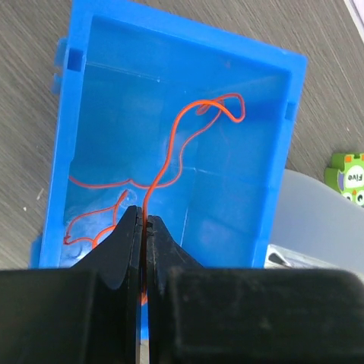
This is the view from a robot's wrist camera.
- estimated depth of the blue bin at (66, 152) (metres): 0.171
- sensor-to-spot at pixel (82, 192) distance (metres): 0.284
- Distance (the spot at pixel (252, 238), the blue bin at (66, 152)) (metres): 0.139
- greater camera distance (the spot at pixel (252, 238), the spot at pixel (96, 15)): spot at pixel (252, 238)
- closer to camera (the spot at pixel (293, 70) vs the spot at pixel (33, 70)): spot at pixel (293, 70)
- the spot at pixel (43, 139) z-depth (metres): 0.266
